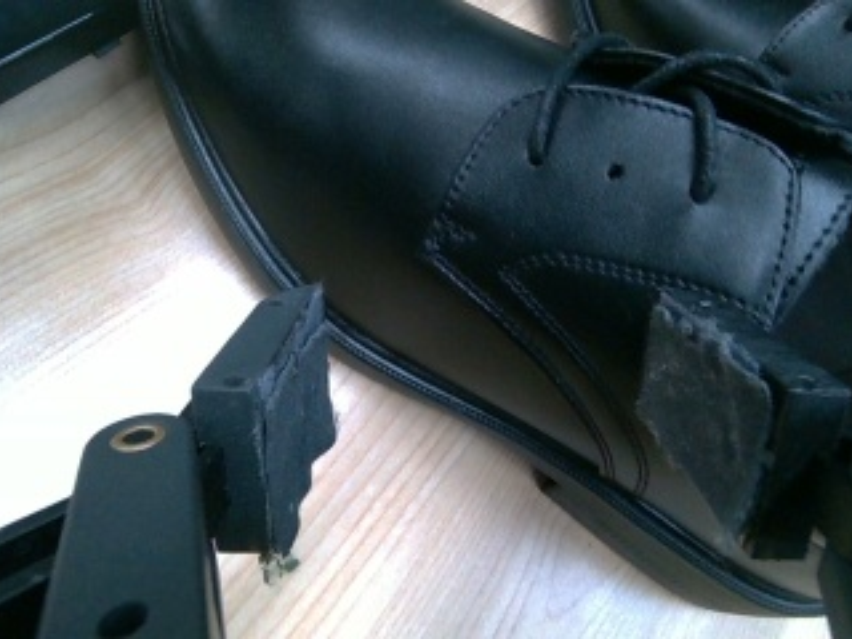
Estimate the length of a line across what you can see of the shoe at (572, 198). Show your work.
Physical span ≈ 10.4 cm
Endpoints: (428, 394), (677, 58)
Span in the image = √((677 − 428)² + (394 − 58)²) = 418 px
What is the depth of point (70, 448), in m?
0.150
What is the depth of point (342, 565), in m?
0.160
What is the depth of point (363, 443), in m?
0.173
